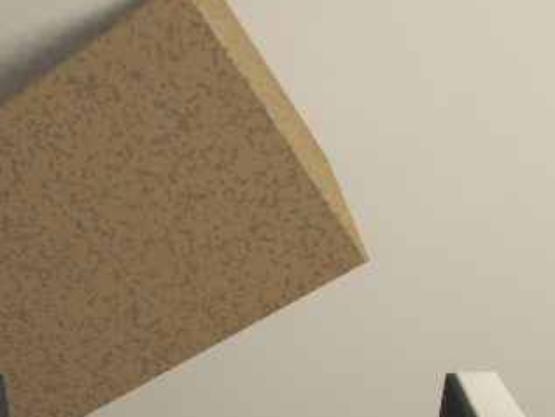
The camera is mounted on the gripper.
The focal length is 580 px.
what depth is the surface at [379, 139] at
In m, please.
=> Approximately 0.206 m
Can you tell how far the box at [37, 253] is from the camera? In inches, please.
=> Approximately 5.4 in
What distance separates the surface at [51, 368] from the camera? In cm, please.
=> Approximately 15.3 cm
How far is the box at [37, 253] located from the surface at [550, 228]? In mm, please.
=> Approximately 182 mm
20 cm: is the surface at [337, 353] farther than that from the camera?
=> Yes
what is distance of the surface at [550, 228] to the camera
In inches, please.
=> Approximately 8.9 in
